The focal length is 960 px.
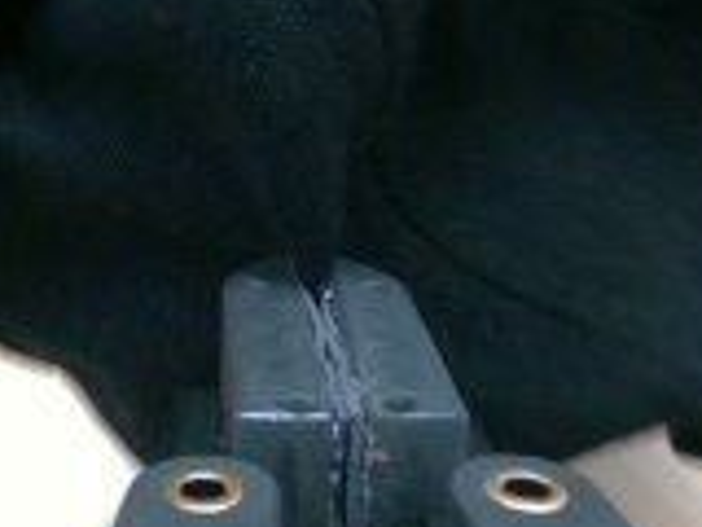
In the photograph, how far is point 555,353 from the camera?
119 millimetres

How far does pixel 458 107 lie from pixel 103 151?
0.163ft

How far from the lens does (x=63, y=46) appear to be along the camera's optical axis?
100 millimetres

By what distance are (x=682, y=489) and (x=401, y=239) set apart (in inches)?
5.83

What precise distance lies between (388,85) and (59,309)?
0.06 meters

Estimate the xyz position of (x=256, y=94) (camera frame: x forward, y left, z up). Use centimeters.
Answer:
(9.3, 0.9, 1.6)

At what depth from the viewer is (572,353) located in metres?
0.12

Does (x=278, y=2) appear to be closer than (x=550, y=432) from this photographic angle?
Yes

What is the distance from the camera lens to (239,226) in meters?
0.11

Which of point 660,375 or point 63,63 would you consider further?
point 660,375

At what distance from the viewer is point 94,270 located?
12.1 cm

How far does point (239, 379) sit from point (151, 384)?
4.5 cm

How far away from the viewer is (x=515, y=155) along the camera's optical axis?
138 millimetres

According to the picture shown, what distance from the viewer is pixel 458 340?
0.12 meters

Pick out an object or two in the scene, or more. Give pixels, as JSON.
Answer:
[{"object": "cap", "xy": [519, 81]}]

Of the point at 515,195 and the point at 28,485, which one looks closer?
the point at 515,195

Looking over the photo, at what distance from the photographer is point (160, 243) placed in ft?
0.38

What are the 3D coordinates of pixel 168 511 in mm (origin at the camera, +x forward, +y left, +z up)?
(66, 13, -18)
